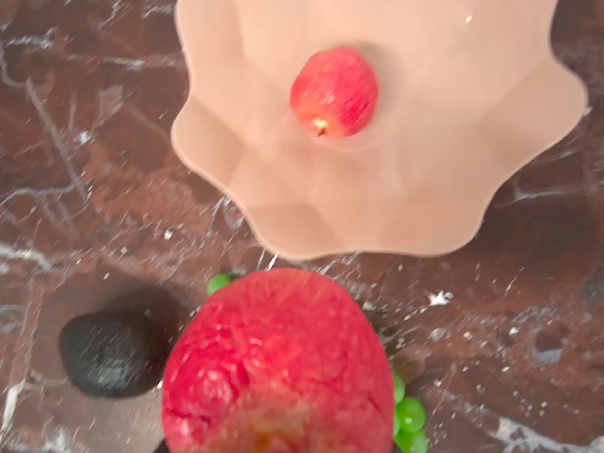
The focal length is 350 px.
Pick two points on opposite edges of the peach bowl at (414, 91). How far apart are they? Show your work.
Physical size: about 24.2 cm
Edge pixels: (190, 91), (585, 91)
Apparent size = 585 - 190 = 395 px
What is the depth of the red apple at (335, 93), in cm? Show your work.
Physical size: about 5.7 cm
Edge pixels: (306, 64), (367, 125)
Apparent size = sqrt((367 - 306)^2 + (125 - 64)^2) = 86 px
Distance = focal length * physical size / apparent size = 350 * 5.7 / 86 = 23.2 cm
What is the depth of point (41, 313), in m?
0.308
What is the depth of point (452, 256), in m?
0.255
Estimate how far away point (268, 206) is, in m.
0.240
